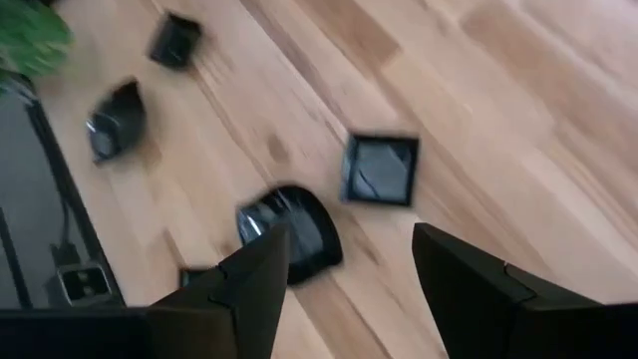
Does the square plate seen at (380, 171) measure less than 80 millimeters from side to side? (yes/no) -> yes
